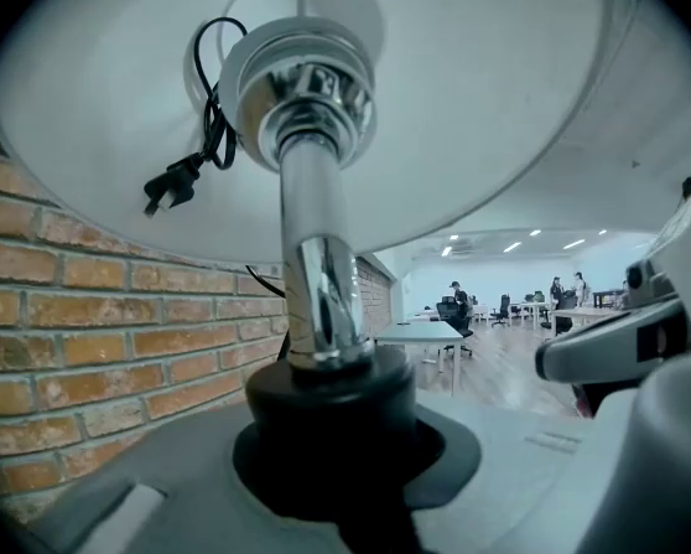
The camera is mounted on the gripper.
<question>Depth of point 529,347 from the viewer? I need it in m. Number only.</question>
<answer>2.512</answer>
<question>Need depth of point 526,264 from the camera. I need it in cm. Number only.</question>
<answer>429.9</answer>
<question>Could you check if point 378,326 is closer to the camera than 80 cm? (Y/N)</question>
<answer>N</answer>
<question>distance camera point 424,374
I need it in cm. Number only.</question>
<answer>237.4</answer>
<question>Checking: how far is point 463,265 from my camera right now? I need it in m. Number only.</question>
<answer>4.850</answer>
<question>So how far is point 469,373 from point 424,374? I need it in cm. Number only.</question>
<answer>69.1</answer>
